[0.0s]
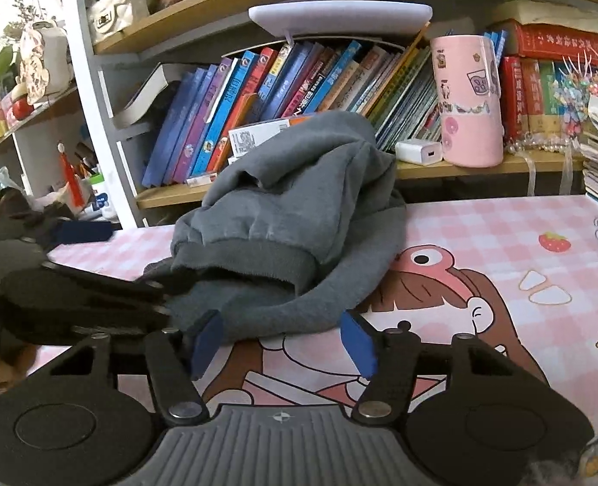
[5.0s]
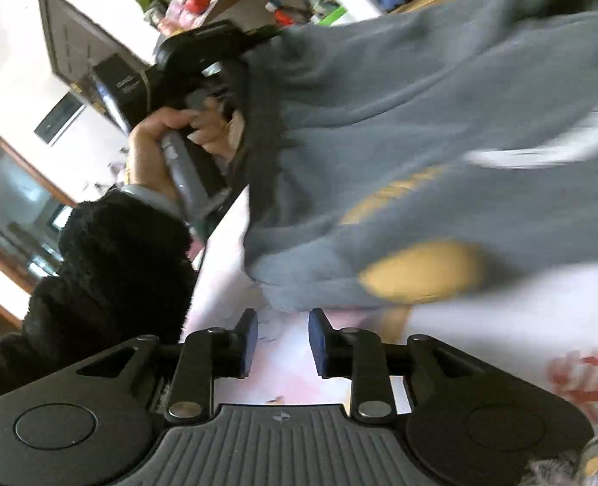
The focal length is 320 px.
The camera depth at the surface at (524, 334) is 9.7 centimeters.
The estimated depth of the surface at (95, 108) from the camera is 214.3 centimeters.
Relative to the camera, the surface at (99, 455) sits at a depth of 3.7 centimeters.
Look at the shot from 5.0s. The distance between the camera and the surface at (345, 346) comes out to 9.1 centimeters.
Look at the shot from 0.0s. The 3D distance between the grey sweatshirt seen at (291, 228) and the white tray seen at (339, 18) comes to 27.0 centimeters.
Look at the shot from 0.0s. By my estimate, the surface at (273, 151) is 28.5 centimeters from the camera.
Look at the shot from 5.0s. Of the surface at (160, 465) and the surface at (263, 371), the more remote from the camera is the surface at (263, 371).
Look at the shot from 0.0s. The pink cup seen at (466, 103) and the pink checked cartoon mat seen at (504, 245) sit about 17.5 centimeters from each other.
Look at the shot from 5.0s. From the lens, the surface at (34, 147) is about 192.4 centimeters away.
